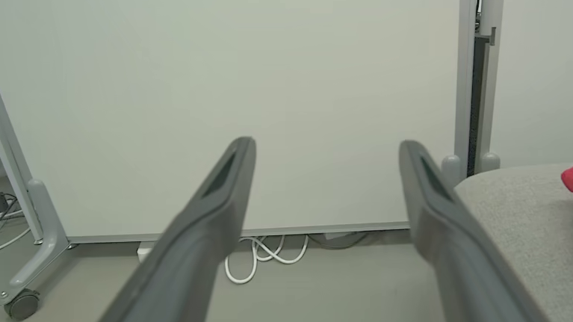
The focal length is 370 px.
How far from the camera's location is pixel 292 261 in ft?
2.934

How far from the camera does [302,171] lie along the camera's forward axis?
81.1 centimetres

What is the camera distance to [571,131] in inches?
26.62

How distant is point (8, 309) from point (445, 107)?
100.6 cm

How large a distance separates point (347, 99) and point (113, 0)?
19.06 inches

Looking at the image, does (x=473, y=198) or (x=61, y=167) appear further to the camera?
(x=61, y=167)

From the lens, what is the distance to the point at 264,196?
85.3cm

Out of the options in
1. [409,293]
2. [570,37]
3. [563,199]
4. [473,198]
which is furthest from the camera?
[409,293]

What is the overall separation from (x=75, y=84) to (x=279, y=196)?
1.607 feet

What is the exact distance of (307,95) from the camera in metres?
0.731

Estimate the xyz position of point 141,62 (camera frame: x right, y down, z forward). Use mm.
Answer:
(-290, -198, 753)

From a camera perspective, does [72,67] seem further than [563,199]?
Yes

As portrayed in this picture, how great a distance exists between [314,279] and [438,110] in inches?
18.00

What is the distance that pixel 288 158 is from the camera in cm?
80.1

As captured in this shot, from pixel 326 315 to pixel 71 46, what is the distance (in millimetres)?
742

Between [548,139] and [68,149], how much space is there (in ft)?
3.432

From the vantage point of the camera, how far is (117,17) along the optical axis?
71.9cm

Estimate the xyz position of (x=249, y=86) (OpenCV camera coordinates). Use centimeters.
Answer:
(-7.4, -15.0, 74.0)

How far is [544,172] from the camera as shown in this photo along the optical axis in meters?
0.438

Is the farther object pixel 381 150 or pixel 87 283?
pixel 87 283

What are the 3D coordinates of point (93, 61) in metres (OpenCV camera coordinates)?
(-0.391, -0.202, 0.768)

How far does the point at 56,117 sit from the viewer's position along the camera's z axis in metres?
0.841

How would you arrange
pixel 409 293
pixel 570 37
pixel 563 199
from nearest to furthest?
pixel 563 199
pixel 570 37
pixel 409 293
